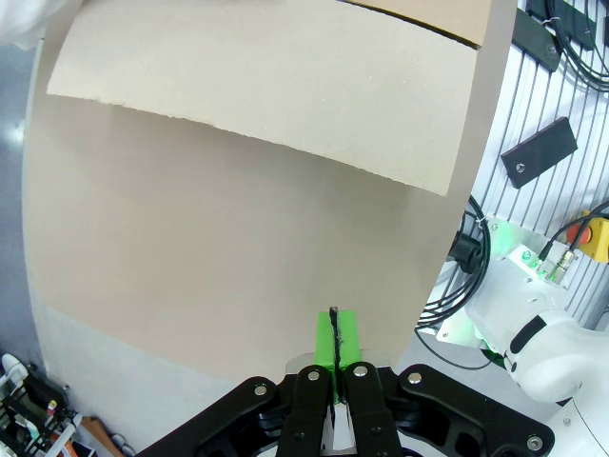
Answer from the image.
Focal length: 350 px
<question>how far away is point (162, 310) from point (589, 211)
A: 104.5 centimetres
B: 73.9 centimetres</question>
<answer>B</answer>
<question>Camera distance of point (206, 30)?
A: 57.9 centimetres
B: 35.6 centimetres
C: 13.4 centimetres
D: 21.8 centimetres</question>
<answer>D</answer>
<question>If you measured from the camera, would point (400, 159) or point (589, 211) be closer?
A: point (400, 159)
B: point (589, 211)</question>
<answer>A</answer>
